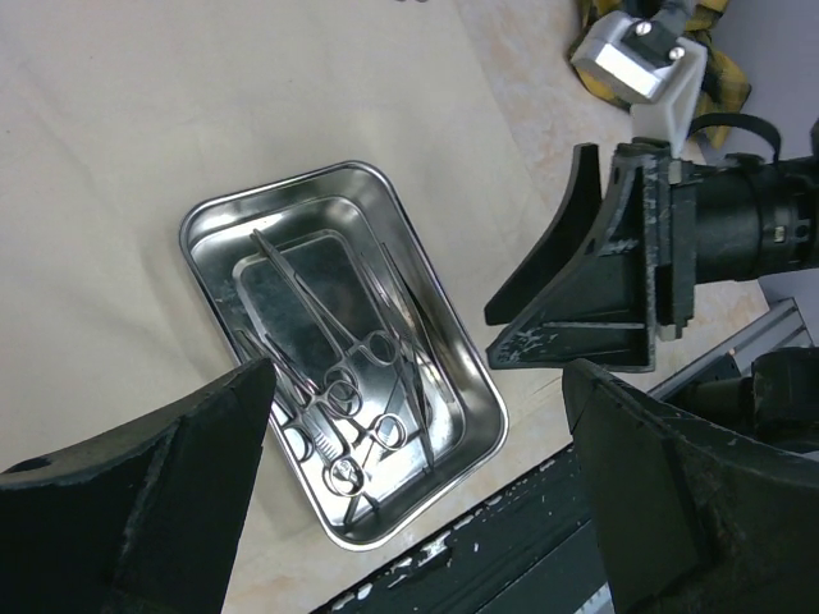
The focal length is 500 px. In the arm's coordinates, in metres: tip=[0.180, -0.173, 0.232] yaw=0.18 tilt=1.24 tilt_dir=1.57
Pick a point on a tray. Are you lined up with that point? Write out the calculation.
Tray: at (337, 218)
Where the gripper would land, going straight down: (273, 430)
Error right in the image ≈ 0.034 m
Error up in the image ≈ 0.166 m
Image right, in the arm's axes = (cos(yaw), sin(yaw)) = (cos(0.18), sin(0.18)) = (0.984, 0.179)
Image up, in the arm's axes = (-sin(yaw), cos(yaw)) = (-0.179, 0.984)
Move = error right × image right + error up × image up = 0.034 × (0.984, 0.179) + 0.166 × (-0.179, 0.984) = (0.004, 0.169) m
New position = tip + move = (0.180, -0.173) + (0.004, 0.169) = (0.184, -0.004) m
Distance to move = √(0.004² + 0.169²) = 0.169 m
Lined up (within 0.02 m)? 0.169 ≥ 0.02, so no
